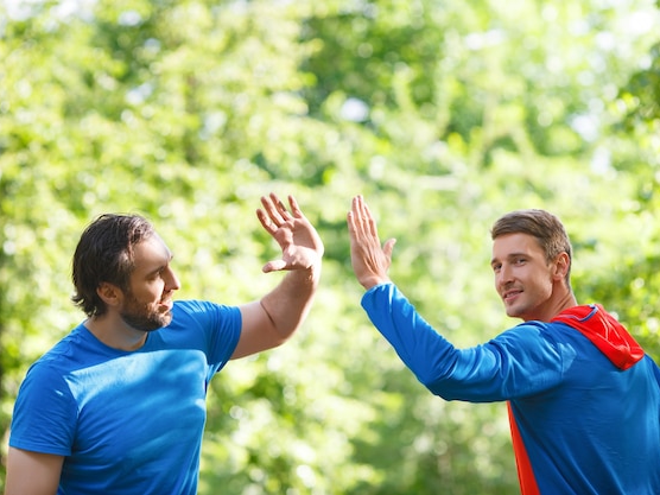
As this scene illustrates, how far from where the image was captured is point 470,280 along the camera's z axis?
79.5 feet

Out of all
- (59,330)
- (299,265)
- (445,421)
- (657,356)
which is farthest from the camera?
(445,421)

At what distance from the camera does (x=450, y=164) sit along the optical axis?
2657cm

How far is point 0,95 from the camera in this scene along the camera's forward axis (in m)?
14.7

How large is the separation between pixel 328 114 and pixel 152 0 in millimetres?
6117

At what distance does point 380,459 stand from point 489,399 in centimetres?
2058

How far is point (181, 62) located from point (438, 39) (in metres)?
13.8

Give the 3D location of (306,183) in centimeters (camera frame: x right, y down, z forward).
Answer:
(-34, -95, 2950)

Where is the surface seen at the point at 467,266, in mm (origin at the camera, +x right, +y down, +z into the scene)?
(1714, 237, 24816)

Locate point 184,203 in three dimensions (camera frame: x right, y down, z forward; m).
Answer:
(-1.33, -0.40, 18.14)

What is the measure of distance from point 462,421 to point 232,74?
5.56m

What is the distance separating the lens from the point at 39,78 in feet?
51.4

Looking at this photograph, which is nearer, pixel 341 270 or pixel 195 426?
pixel 195 426

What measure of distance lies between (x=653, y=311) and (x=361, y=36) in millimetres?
23445

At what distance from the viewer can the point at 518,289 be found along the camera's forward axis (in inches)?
219

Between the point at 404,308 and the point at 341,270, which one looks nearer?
the point at 404,308

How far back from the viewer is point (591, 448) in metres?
5.11

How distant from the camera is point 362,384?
78.5ft

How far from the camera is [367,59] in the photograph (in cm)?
3416

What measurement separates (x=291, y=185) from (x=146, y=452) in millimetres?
16832

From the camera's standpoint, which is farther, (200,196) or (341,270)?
(341,270)

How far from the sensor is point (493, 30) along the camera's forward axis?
33630 millimetres

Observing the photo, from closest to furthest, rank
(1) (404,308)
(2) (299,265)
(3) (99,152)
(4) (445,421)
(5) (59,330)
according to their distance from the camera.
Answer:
1. (1) (404,308)
2. (2) (299,265)
3. (5) (59,330)
4. (3) (99,152)
5. (4) (445,421)
